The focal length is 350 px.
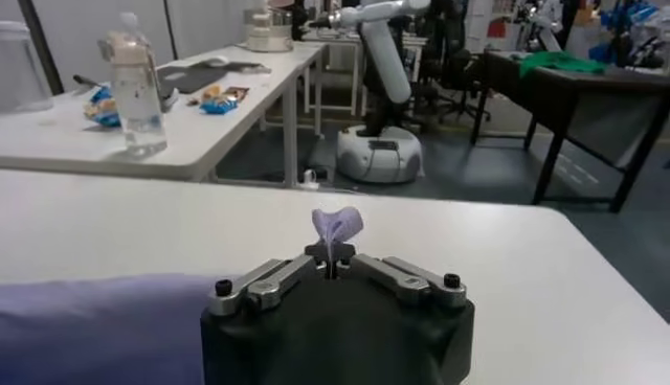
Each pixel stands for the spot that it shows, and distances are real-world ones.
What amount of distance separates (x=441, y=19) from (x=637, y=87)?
2.237 m

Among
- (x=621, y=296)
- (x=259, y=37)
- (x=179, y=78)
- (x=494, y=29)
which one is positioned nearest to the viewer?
(x=621, y=296)

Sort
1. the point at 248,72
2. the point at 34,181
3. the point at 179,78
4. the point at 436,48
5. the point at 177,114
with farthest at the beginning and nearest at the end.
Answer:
the point at 436,48 → the point at 248,72 → the point at 179,78 → the point at 177,114 → the point at 34,181

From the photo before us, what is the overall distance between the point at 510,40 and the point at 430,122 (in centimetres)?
249.4

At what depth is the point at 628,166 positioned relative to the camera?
1.987 metres

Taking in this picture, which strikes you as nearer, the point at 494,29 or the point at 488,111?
the point at 488,111

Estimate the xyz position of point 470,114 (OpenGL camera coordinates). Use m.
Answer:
(1.386, 0.859, -3.632)

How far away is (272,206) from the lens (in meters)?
0.506

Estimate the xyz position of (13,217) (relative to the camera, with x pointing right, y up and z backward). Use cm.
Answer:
(-43.2, -2.7, -45.6)

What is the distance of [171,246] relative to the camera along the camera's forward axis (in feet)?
1.370

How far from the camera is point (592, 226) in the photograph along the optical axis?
1967mm

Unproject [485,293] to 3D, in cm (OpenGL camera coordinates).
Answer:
(15.7, -10.4, -37.1)

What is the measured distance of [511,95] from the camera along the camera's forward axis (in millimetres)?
2351

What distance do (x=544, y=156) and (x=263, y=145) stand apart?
2.395 meters

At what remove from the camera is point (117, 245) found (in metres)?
0.416

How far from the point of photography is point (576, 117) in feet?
7.173

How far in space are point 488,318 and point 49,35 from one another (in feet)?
7.886

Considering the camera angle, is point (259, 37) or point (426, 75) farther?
point (426, 75)

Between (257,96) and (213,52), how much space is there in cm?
112.4

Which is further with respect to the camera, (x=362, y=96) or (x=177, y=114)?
(x=362, y=96)

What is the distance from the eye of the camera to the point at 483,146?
10.067 feet

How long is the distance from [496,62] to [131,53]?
2.539 metres

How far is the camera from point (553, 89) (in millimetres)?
1880
